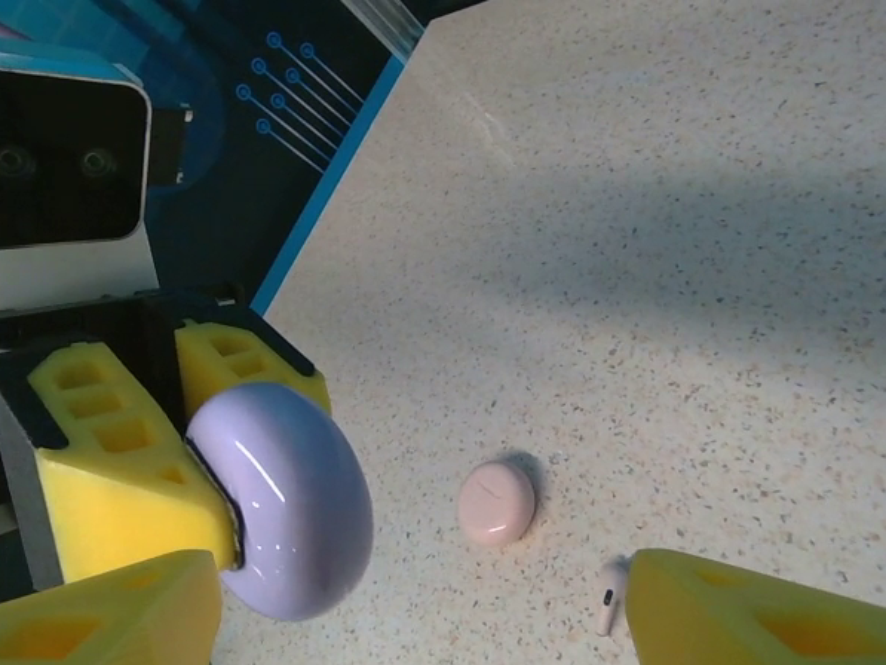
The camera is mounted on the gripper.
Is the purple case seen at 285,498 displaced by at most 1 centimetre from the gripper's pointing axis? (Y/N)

N.

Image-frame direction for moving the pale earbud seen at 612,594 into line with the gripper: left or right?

Left.

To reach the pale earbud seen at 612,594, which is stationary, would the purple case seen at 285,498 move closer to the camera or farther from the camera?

Farther.

